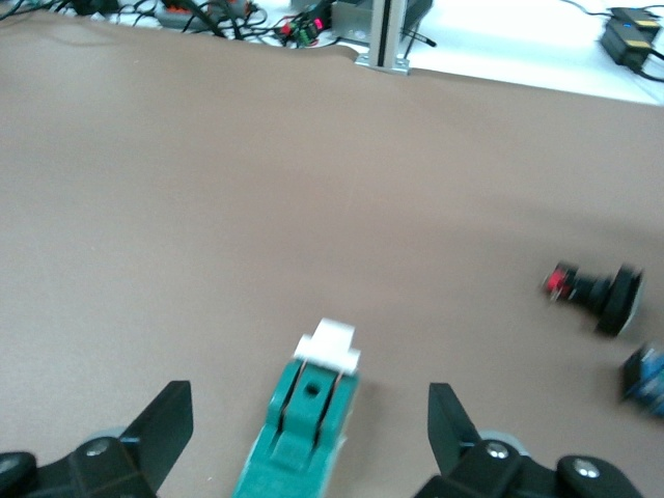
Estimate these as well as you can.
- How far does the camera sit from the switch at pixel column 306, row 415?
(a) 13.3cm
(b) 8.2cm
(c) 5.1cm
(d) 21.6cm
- d
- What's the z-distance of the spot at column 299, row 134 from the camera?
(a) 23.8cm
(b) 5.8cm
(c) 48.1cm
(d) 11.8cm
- c
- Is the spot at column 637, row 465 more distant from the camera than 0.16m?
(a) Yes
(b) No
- a
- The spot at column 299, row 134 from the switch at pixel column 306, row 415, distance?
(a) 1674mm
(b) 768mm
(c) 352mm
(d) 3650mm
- c
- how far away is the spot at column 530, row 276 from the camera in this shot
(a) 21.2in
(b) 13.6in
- b
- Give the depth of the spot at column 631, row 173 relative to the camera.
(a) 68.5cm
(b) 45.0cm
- b
